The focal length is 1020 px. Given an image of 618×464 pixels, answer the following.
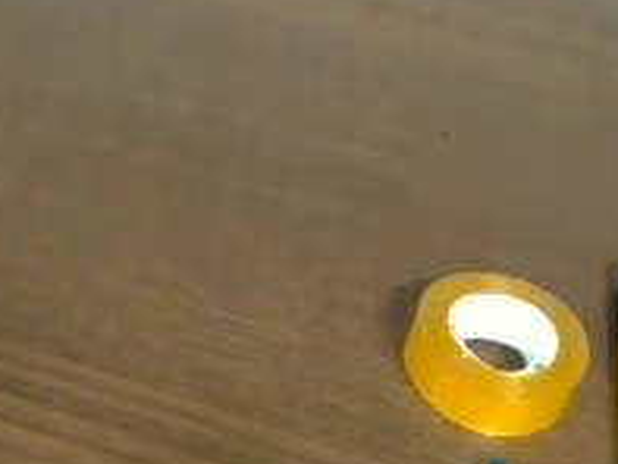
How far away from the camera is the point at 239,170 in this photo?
0.391 meters

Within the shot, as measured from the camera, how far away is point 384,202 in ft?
1.289

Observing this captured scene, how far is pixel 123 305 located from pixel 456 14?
10.87 inches

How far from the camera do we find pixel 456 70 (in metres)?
0.480

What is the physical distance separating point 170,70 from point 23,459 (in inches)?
8.18

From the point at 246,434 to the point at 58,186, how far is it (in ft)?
0.405

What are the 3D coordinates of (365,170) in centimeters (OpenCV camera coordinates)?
(2.2, -2.4, 40.7)

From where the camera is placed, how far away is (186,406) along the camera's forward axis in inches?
11.78

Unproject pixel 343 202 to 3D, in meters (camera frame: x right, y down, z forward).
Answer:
(0.012, -0.011, 0.388)

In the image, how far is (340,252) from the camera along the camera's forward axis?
1.198 ft

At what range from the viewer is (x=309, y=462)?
0.293 metres

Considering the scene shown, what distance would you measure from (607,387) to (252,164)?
0.153m

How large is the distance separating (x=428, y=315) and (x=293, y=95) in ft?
0.486

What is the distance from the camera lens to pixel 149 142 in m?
0.393

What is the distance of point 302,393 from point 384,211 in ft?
0.331

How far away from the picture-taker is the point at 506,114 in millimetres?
458

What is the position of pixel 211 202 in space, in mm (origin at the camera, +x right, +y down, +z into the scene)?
(-36, -11, 373)

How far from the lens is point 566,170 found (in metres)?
0.434
